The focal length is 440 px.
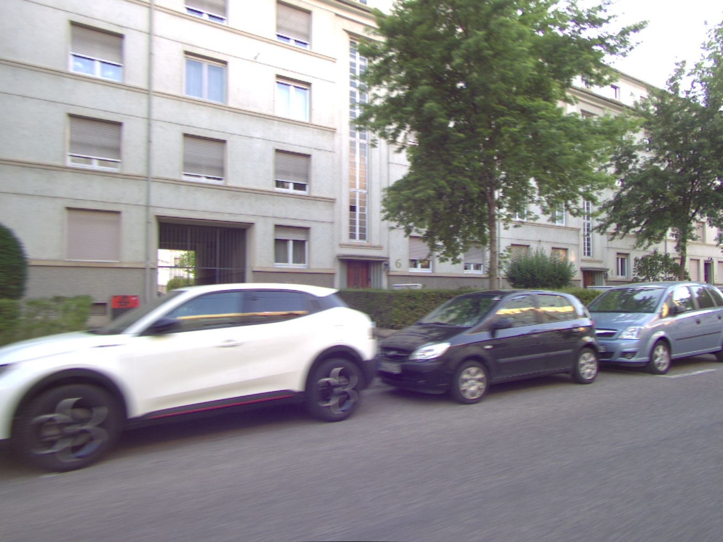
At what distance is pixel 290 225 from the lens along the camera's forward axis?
61.2 ft

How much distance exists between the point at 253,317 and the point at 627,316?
22.3ft

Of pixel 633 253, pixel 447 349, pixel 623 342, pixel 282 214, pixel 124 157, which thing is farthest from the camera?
pixel 633 253

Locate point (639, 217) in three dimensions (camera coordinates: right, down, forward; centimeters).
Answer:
(1129, -210, 1833)

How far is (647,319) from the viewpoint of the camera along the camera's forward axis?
787cm

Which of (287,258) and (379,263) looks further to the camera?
(379,263)

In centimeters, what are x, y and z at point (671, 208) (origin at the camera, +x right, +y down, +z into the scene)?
(1203, -231, 1752)

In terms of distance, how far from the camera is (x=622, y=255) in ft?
104

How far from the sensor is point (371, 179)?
20.9 meters

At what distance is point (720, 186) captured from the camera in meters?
16.8

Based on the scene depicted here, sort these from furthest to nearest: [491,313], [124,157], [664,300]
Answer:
[124,157]
[664,300]
[491,313]

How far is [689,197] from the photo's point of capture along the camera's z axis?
670 inches

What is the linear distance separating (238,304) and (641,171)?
17830 millimetres

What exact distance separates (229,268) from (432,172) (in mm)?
11849

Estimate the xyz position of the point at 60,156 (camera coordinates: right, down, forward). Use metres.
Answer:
(-9.80, -3.57, 14.32)

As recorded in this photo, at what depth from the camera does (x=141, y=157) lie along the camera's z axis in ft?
51.2

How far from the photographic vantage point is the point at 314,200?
19027 millimetres

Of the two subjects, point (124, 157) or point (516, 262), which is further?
point (516, 262)

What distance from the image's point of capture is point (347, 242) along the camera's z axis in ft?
65.3

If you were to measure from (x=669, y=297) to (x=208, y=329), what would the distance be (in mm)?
8407

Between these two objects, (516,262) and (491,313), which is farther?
(516,262)

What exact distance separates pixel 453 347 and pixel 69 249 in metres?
14.0

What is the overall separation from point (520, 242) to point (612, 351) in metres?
19.1
